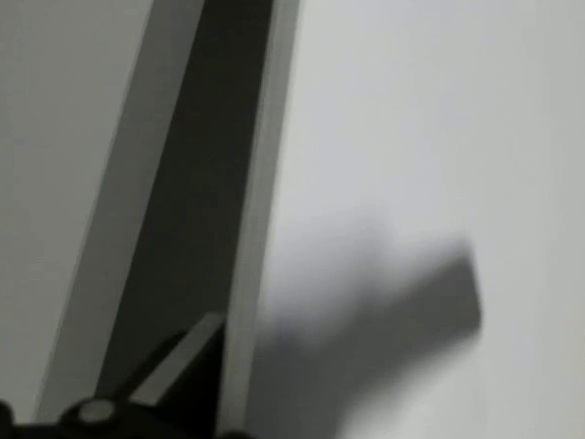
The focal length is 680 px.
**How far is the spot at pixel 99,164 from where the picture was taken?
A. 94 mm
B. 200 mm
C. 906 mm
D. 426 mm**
B. 200 mm

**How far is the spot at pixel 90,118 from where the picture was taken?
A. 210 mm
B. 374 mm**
A. 210 mm

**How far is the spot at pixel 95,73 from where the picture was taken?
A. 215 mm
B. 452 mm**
A. 215 mm

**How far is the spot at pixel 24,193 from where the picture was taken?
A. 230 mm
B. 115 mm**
A. 230 mm

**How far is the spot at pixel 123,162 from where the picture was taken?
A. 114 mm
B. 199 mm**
B. 199 mm

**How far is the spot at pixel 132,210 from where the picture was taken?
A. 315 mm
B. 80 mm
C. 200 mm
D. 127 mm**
C. 200 mm

